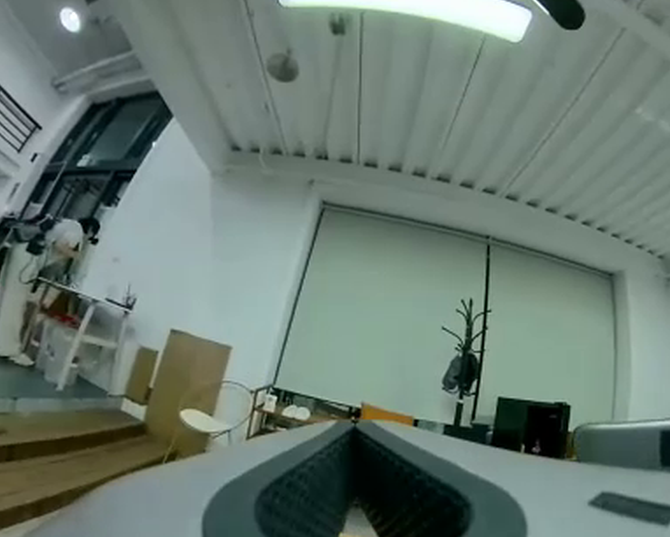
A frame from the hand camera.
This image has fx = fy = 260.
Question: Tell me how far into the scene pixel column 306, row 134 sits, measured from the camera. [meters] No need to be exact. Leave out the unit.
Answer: 2.40

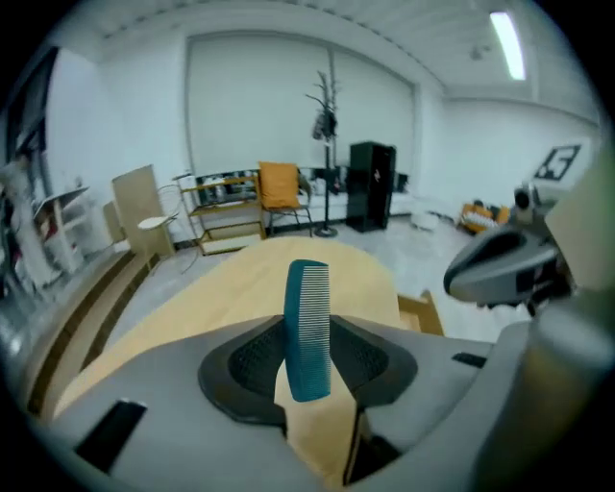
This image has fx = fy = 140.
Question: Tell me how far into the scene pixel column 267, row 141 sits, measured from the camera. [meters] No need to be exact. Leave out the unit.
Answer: 1.43

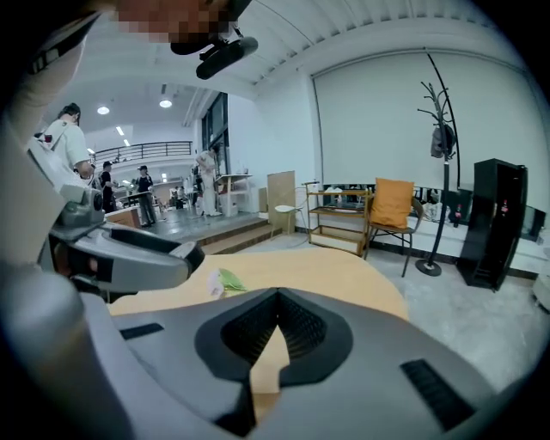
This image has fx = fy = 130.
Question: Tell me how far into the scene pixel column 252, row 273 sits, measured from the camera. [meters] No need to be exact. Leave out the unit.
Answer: 0.44

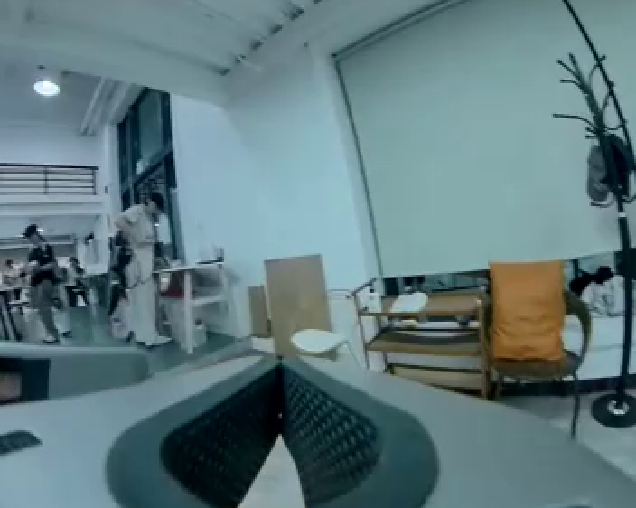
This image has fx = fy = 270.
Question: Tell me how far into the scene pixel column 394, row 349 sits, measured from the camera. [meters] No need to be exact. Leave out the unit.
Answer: 1.52

